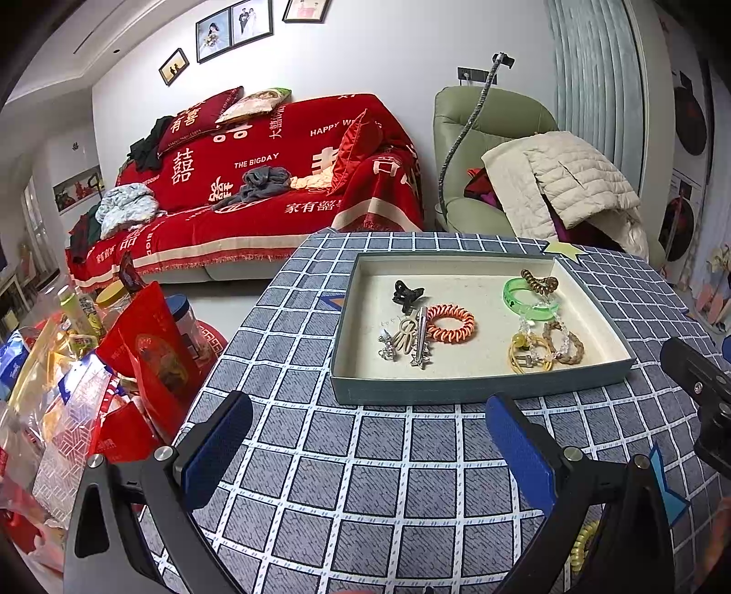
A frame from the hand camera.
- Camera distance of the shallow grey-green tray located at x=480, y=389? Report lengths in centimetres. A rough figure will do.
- 20 centimetres
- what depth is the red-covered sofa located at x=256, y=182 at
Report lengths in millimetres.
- 1210 millimetres
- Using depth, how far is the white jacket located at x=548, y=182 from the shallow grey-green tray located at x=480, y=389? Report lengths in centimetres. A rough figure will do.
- 70 centimetres
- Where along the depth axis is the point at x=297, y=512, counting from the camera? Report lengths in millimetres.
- 149 millimetres
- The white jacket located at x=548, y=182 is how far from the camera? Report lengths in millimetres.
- 592 millimetres
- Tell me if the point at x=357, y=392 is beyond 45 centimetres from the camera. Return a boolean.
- False
